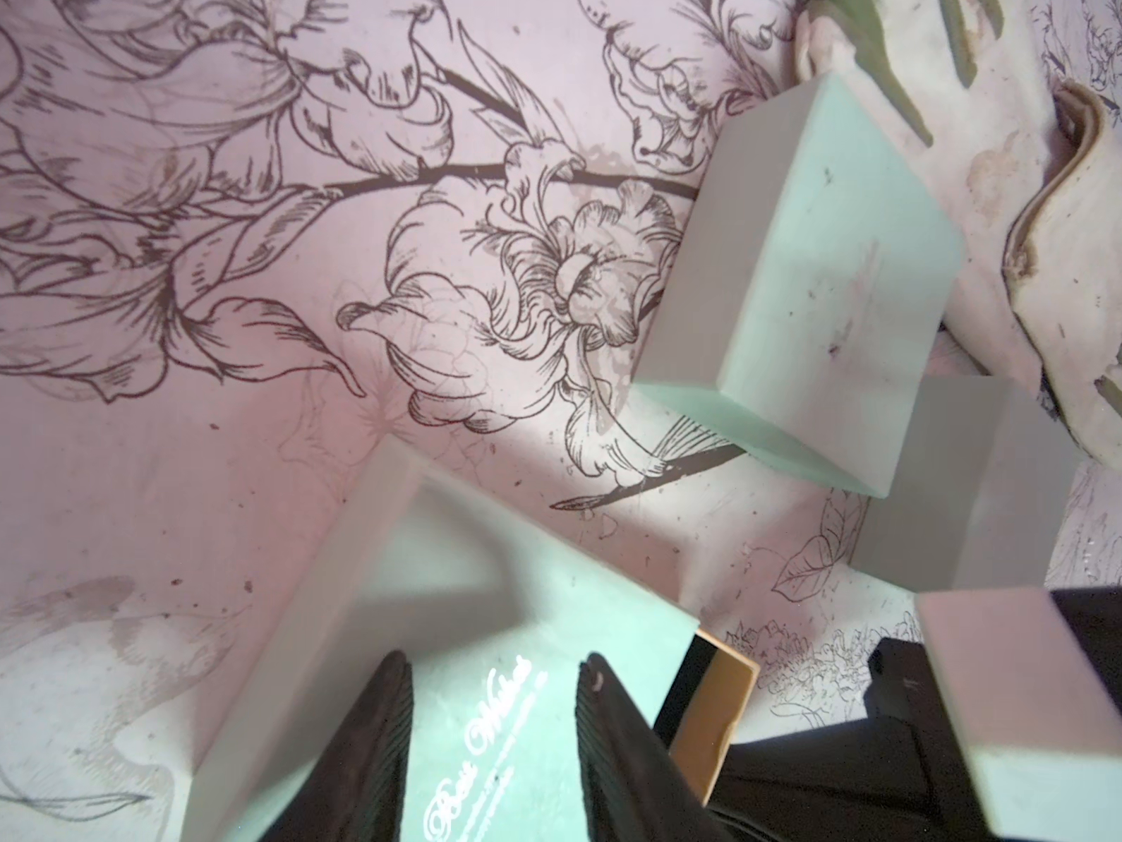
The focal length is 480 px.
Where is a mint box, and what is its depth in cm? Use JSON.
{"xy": [822, 255], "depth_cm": 13.7}
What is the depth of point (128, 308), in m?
0.10
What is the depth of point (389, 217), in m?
0.12
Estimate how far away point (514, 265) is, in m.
0.14
